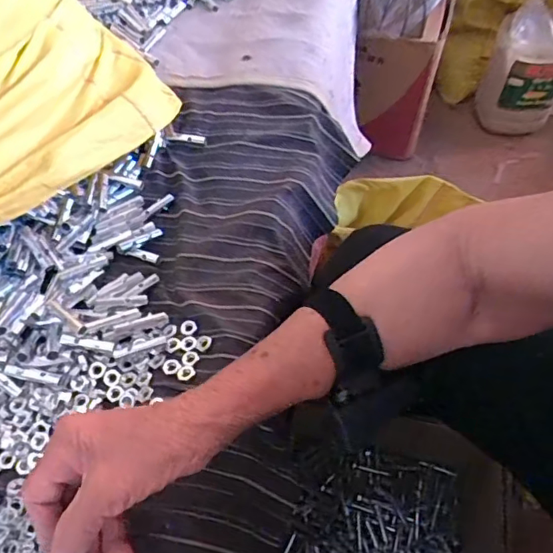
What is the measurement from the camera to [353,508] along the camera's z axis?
0.732m

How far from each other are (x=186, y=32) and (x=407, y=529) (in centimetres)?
73.1

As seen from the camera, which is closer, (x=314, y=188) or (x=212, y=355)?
(x=212, y=355)

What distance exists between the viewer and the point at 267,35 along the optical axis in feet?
2.220

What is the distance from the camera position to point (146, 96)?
55.8cm

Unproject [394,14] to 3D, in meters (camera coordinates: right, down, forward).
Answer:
(0.212, -0.469, 0.941)

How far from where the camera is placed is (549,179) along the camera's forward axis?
121.6 cm

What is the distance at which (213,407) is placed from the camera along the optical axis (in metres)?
0.320

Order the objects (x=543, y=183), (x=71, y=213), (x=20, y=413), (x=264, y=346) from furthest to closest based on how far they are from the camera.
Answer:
(x=543, y=183)
(x=71, y=213)
(x=20, y=413)
(x=264, y=346)

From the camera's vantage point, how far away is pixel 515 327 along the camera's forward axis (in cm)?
38.4

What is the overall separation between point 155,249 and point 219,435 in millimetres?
233

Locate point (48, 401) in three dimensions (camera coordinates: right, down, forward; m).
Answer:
(-0.179, 0.098, 0.417)

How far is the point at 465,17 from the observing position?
48.29 inches

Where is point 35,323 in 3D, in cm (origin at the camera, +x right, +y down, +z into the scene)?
(-20.4, 4.0, 45.1)

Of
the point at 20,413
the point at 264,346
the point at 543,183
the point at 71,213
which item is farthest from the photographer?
the point at 543,183

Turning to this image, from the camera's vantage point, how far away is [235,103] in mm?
613

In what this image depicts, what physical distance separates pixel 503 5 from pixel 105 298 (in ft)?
4.025

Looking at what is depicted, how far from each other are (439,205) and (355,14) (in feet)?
1.194

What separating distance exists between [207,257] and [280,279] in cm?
7.1

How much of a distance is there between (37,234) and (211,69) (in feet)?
0.979

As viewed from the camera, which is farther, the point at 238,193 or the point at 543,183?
the point at 543,183

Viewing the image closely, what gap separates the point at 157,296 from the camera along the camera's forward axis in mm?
479
